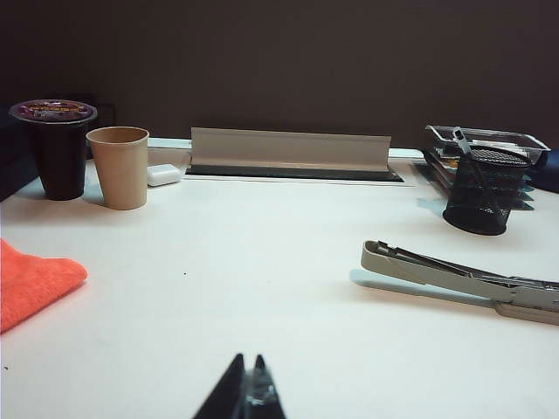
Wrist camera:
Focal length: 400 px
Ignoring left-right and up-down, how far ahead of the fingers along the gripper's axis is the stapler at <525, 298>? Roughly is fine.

About 0.23 metres

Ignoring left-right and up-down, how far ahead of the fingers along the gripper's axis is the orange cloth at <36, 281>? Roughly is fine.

About 0.21 metres

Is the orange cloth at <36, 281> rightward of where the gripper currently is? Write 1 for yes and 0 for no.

0

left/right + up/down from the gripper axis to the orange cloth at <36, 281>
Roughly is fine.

Left by 0.21 metres, down by 0.14 metres

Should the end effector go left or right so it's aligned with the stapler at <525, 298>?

Right

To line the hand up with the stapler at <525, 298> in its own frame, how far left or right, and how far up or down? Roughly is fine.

Right by 0.23 metres, down by 0.18 metres

